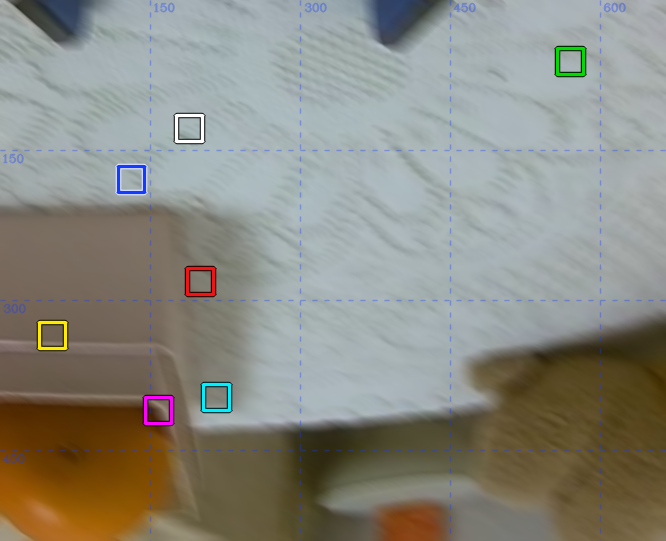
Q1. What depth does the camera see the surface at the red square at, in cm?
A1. 27.7 cm

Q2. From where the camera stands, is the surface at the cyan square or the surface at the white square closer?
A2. the surface at the white square

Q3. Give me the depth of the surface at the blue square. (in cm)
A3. 21.8 cm

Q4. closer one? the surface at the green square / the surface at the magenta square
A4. the surface at the green square

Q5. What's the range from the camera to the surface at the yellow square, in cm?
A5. 20.2 cm

